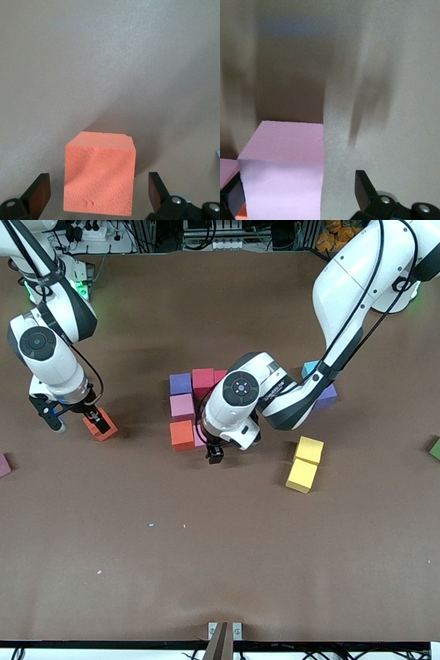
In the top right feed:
Input: Tell me how far the end effector's fingertips are from the pink block @ (284, 174). Answer in cm. Leave out the unit.
Output: 4.7
